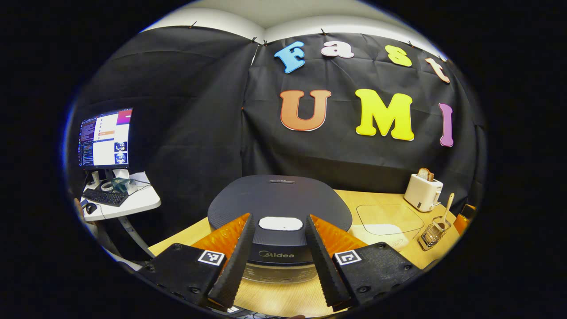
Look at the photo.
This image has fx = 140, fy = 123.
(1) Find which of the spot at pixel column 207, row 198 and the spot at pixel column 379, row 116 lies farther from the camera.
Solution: The spot at pixel column 207, row 198
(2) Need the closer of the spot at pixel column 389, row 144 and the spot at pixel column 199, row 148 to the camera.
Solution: The spot at pixel column 389, row 144
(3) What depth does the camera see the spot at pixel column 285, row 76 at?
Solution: Around 80.6 cm
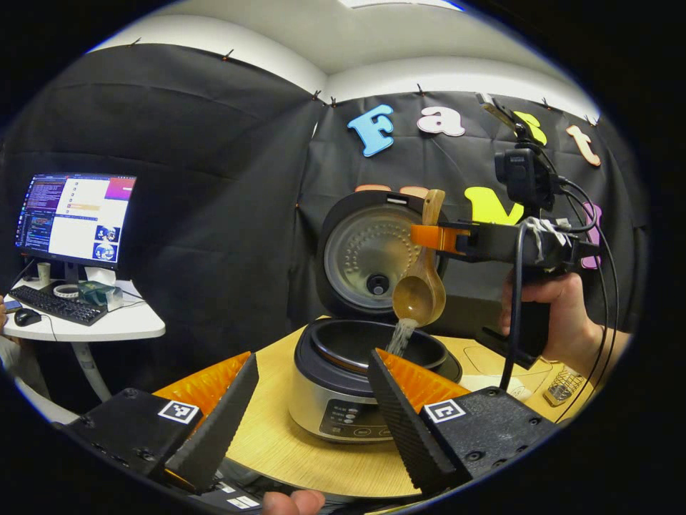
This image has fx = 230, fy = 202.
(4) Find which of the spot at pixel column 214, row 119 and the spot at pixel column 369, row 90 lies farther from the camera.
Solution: The spot at pixel column 369, row 90
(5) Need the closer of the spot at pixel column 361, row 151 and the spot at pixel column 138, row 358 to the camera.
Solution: The spot at pixel column 138, row 358
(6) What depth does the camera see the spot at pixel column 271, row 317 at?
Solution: Around 95.9 cm
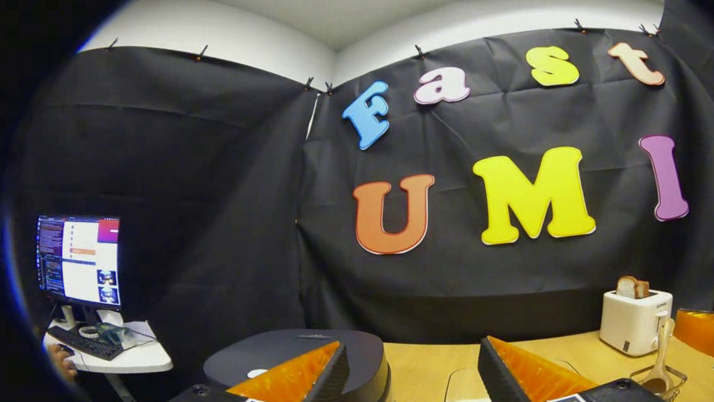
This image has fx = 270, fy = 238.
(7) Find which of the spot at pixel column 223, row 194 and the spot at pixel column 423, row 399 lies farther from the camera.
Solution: The spot at pixel column 223, row 194
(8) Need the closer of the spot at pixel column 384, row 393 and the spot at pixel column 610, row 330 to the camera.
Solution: The spot at pixel column 384, row 393
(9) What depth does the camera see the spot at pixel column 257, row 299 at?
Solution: Around 89.7 cm
